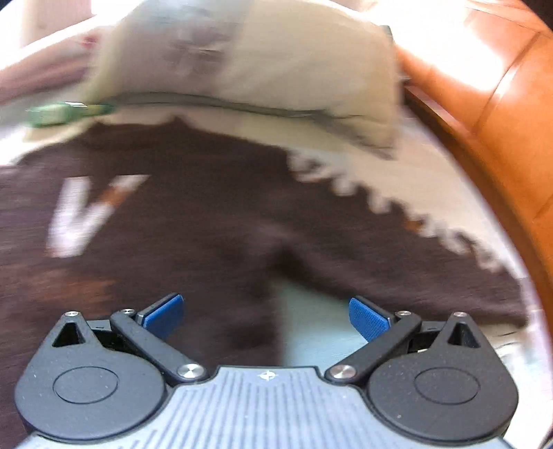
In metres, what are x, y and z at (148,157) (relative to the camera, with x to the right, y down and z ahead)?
(-0.151, -0.100, 0.291)

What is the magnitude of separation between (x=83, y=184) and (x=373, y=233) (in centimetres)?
33.9

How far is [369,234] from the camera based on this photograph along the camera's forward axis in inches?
9.95

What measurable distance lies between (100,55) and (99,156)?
0.937ft

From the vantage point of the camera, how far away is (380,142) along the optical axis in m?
0.414

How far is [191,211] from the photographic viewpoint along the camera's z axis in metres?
0.243

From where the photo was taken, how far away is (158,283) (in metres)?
0.191

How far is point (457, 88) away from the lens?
0.439 meters

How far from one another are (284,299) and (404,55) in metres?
0.905

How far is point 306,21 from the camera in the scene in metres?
0.333

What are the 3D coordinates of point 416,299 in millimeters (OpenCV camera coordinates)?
(137, 59, 204)

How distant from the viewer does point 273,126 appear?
0.399 metres

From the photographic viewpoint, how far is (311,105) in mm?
404

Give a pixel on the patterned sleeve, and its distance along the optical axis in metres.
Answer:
(397,214), 0.279 metres

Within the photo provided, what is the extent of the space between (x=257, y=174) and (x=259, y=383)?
259mm

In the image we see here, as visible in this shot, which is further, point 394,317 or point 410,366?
point 394,317

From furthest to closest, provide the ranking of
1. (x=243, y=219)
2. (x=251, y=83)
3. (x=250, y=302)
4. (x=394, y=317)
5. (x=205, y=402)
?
1. (x=251, y=83)
2. (x=243, y=219)
3. (x=250, y=302)
4. (x=394, y=317)
5. (x=205, y=402)

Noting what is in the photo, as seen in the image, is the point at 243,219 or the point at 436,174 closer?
the point at 243,219
